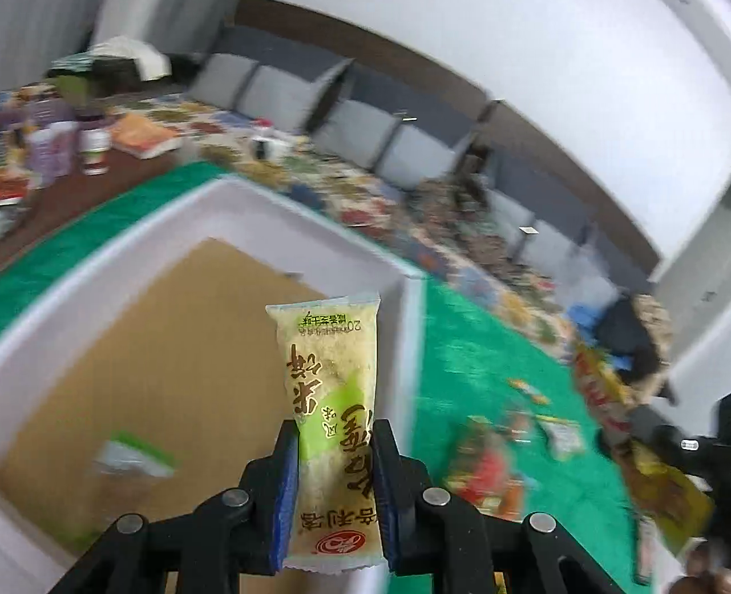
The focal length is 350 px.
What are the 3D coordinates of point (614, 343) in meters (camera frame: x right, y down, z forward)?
(1.135, 0.168, 1.299)

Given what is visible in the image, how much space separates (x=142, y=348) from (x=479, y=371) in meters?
0.523

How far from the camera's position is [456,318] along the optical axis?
2.243 ft

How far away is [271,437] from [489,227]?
1226 millimetres

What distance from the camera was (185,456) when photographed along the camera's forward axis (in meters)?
0.257

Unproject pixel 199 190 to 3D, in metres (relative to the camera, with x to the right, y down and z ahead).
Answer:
(-0.213, -0.146, 0.414)

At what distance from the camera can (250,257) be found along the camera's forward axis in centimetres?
50.9

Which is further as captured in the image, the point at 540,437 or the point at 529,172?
the point at 529,172

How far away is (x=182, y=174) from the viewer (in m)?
0.622

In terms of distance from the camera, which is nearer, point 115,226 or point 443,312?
point 115,226

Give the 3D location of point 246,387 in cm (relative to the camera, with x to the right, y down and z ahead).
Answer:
(-12.7, 9.5, 35.3)

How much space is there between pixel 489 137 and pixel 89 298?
1544 mm

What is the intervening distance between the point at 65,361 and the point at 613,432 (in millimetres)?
1137

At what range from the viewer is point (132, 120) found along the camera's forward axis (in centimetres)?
76.8

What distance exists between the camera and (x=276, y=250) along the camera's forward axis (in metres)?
0.503

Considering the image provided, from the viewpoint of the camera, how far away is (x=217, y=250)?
482mm

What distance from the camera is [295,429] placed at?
10.8 centimetres

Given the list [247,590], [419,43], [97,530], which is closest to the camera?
[97,530]

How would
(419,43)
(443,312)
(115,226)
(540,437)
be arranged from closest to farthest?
(115,226) → (540,437) → (443,312) → (419,43)

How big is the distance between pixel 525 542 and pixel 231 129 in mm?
1324

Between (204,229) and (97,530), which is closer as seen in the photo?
(97,530)

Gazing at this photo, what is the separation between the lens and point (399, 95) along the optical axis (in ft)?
4.125
